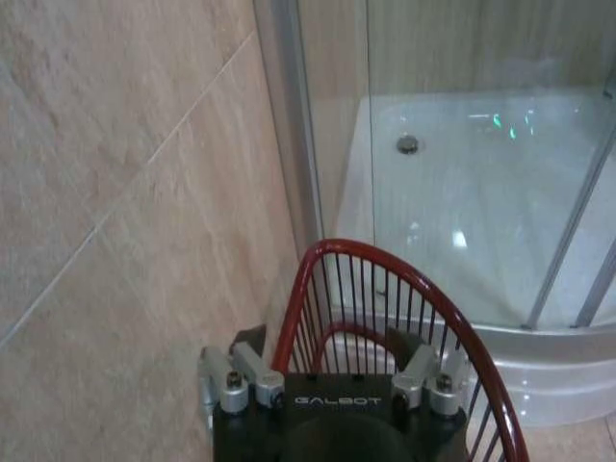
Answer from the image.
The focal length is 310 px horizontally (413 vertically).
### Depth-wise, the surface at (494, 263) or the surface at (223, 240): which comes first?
the surface at (223, 240)

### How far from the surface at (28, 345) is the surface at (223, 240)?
14.7 cm

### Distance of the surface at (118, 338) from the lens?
16.9 cm

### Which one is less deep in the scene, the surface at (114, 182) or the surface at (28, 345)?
the surface at (28, 345)

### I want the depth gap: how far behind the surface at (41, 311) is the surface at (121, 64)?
2.9 cm

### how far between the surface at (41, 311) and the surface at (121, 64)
9.7 cm

